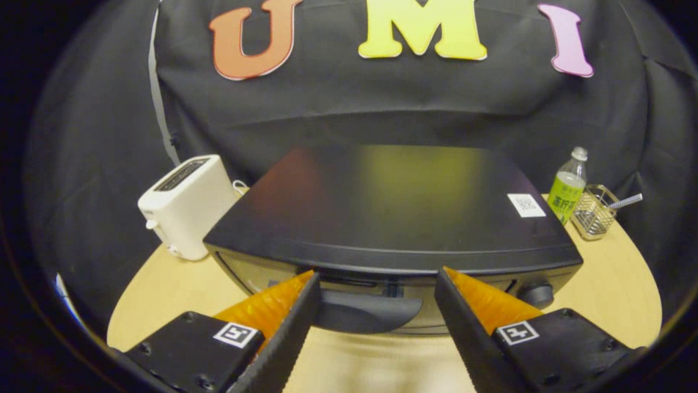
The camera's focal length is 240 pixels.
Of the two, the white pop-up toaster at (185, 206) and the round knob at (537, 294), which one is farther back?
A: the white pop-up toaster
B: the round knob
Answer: A: the white pop-up toaster
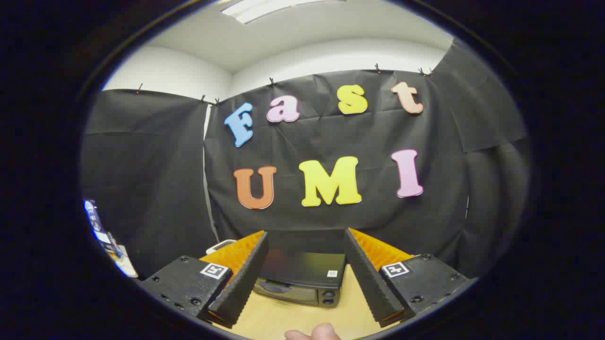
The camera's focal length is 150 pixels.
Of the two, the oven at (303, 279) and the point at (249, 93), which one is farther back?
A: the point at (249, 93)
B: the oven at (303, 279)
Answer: A: the point at (249, 93)
